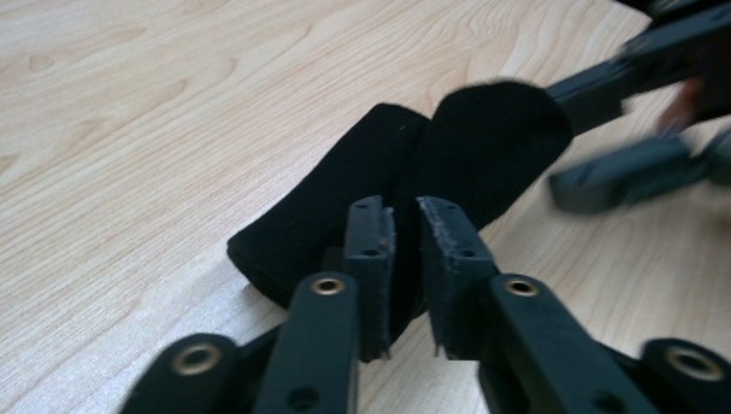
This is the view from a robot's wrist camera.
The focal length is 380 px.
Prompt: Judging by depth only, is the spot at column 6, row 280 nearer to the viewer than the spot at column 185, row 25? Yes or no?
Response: Yes.

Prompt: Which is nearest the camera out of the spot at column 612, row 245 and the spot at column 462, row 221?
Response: The spot at column 462, row 221.

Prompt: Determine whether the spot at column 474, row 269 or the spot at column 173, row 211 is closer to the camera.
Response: The spot at column 474, row 269.

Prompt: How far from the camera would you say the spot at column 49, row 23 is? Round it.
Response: 22 centimetres.

